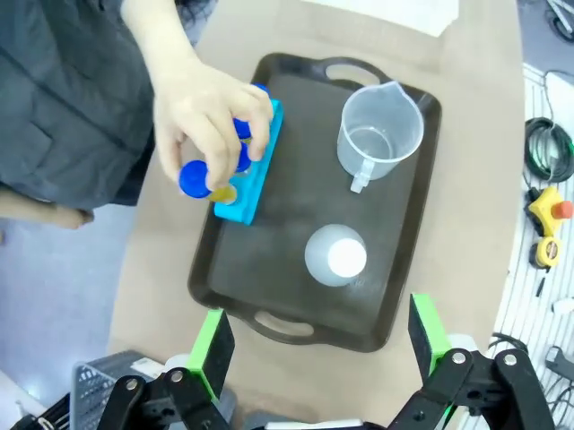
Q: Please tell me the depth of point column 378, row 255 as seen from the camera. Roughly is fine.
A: Roughly 45 cm from the viewpoint.
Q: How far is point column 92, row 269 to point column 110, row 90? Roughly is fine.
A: I get 126 cm.
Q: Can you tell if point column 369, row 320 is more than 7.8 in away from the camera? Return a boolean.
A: true
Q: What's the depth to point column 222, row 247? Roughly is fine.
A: About 46 cm.
